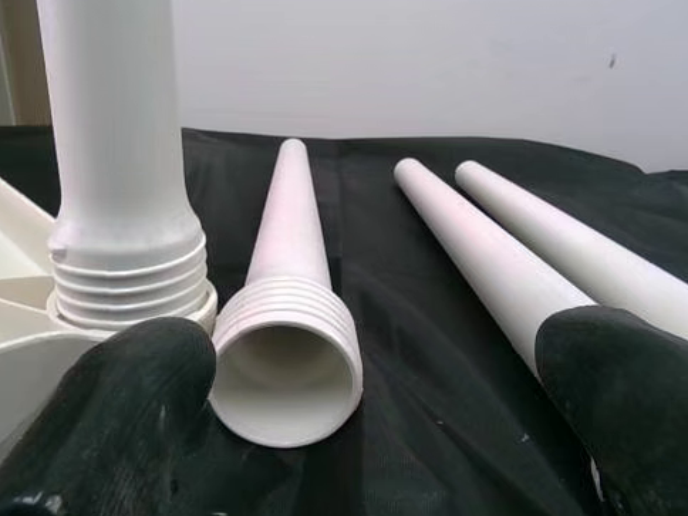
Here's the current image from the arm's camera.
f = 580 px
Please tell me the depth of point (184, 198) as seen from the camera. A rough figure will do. Estimated at 19 centimeters.
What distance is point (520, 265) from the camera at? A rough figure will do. Approximately 24 centimeters.
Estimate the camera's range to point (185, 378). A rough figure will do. Around 8 centimeters.
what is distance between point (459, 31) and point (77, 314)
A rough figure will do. roughly 49 centimeters
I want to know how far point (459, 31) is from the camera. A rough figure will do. Roughly 56 centimeters.
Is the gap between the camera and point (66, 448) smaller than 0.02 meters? No
